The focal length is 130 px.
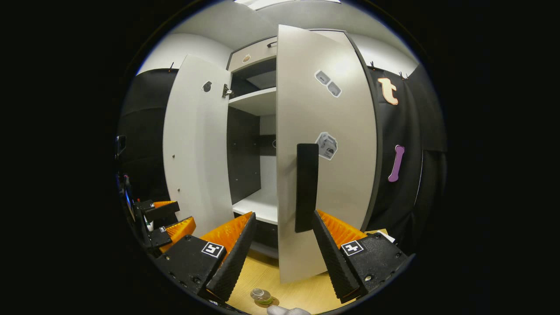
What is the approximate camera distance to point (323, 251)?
0.092 meters

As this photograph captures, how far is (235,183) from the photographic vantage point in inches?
21.51

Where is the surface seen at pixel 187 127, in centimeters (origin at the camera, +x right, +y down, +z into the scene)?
(-27.7, -13.6, 30.2)

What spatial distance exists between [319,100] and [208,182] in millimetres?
442

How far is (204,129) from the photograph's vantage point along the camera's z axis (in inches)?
14.33

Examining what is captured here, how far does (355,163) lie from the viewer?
0.279 meters

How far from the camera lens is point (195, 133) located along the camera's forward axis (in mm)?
334

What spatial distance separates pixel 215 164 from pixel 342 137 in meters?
0.418

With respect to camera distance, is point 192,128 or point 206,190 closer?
point 192,128

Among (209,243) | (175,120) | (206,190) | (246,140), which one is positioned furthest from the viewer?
(246,140)

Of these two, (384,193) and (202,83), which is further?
(384,193)

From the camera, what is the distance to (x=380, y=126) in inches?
9.56

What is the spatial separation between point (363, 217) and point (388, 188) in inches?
26.37

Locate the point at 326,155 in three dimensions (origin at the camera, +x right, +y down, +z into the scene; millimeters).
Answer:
(101, -30, 278)

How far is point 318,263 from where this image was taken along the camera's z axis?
347 mm

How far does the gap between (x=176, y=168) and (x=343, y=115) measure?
48.5cm

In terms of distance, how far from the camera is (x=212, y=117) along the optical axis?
1.266ft
